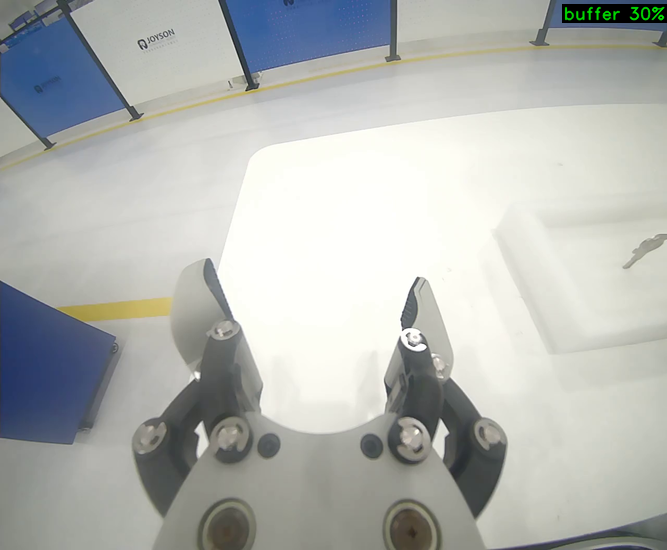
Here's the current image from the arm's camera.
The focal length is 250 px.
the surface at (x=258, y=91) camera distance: 2.42 m
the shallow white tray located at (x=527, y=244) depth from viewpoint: 0.28 m
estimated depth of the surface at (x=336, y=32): 2.21 m
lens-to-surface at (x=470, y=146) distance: 0.41 m
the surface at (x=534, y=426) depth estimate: 0.20 m
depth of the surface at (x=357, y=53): 2.34 m
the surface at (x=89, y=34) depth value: 2.03 m
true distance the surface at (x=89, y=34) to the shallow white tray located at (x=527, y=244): 3.77 m
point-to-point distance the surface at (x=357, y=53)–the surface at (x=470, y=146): 2.74 m
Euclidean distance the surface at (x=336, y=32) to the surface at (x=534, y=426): 3.13 m
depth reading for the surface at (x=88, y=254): 1.57 m
